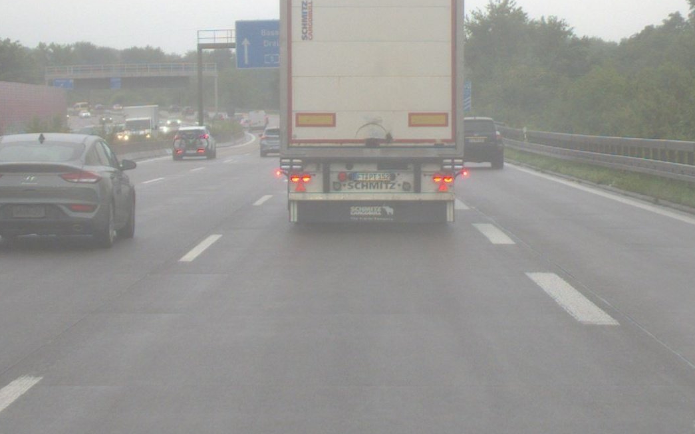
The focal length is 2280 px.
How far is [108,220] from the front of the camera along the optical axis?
26.1 m

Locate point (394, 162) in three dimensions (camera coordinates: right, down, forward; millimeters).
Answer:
(635, -737, 31100)

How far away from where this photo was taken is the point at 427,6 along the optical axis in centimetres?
3102

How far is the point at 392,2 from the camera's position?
102ft

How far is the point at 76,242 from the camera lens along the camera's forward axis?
86.6 feet

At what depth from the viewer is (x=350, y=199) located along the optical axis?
31077mm

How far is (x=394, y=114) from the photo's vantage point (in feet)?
102

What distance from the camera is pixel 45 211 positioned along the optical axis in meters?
25.8

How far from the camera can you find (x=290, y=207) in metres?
31.2

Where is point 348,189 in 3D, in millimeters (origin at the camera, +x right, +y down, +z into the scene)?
(17, -375, 31059)

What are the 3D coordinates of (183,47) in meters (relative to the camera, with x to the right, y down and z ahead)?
(-2.23, -2.29, 30.91)

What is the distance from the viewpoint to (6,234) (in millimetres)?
25929
